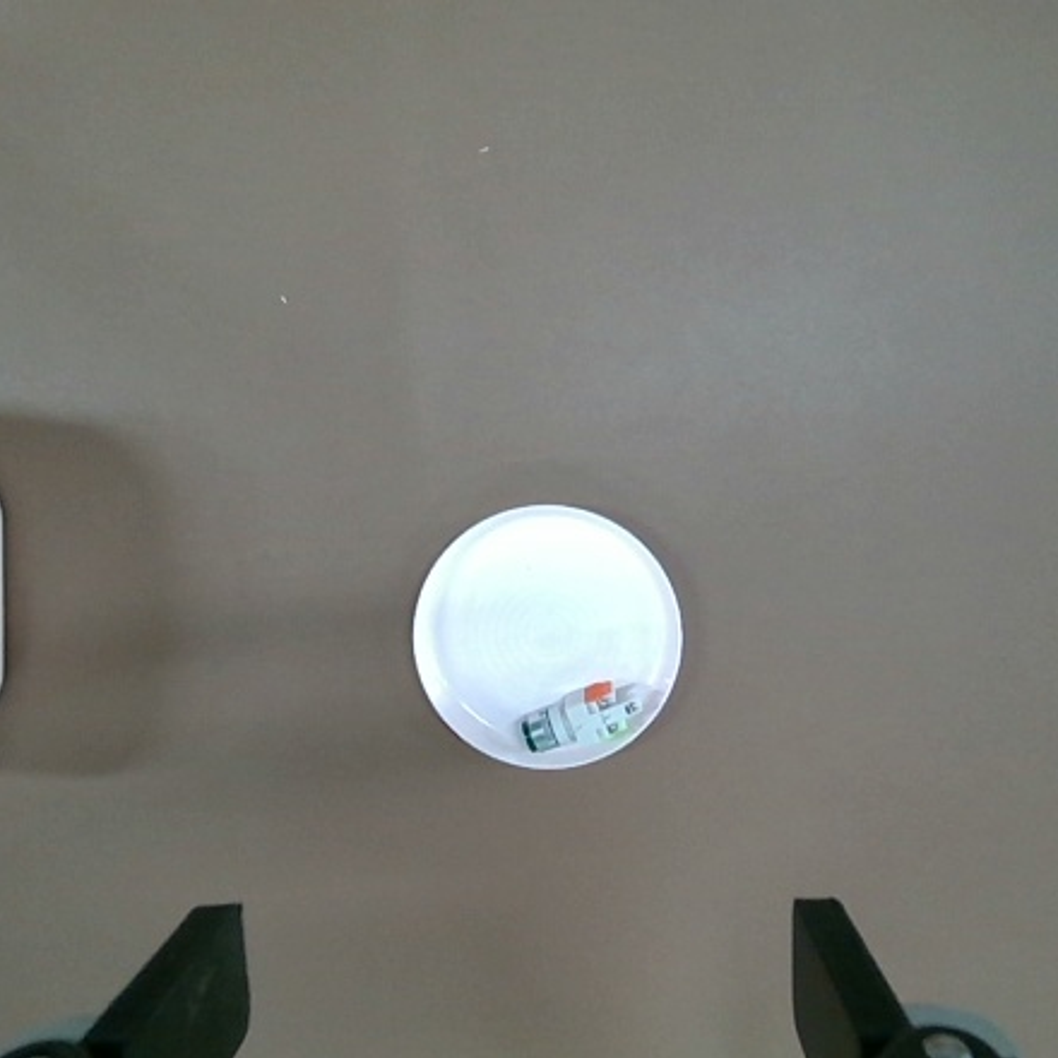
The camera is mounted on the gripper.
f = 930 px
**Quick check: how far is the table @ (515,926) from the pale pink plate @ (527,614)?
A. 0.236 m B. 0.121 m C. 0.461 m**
A

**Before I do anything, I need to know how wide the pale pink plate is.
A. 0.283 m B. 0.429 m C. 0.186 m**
C

